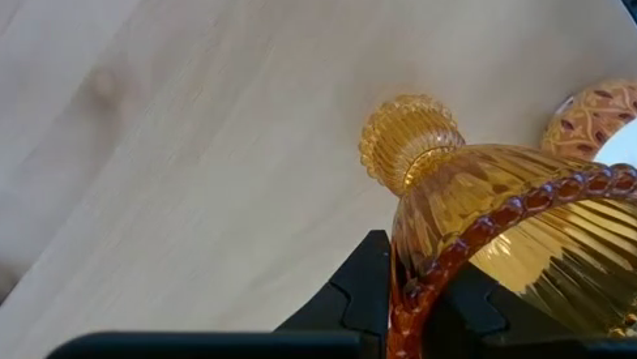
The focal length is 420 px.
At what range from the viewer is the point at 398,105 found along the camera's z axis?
6.03 inches

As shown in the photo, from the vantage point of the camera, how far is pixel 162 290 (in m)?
0.19

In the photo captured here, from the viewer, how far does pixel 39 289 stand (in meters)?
0.19

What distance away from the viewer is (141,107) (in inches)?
11.88

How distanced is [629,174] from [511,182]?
0.074 ft

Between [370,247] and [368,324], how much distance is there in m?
0.03

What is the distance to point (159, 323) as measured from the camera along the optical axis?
202 millimetres

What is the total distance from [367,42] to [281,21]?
0.102 feet

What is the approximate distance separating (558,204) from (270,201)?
11.9 centimetres

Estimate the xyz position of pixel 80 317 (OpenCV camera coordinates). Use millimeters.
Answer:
(-104, 61, 195)

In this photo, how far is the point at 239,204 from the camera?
176mm

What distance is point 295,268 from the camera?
196 mm

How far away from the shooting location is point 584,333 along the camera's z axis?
0.329 ft

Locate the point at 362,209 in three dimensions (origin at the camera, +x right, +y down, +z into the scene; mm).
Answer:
(19, 13, 184)

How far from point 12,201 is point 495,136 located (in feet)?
1.09

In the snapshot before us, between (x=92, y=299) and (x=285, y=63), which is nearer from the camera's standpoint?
(x=285, y=63)

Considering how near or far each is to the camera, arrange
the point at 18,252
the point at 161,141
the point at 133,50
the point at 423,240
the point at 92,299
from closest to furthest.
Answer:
the point at 423,240, the point at 161,141, the point at 92,299, the point at 133,50, the point at 18,252

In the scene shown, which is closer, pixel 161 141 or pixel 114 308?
pixel 161 141

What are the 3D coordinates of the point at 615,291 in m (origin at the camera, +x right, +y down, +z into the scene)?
(0.074, 0.028, 0.099)

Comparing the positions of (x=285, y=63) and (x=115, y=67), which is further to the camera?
(x=115, y=67)

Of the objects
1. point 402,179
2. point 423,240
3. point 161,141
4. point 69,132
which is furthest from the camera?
point 69,132

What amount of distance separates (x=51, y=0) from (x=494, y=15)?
257mm

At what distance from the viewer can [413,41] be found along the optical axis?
0.15 meters
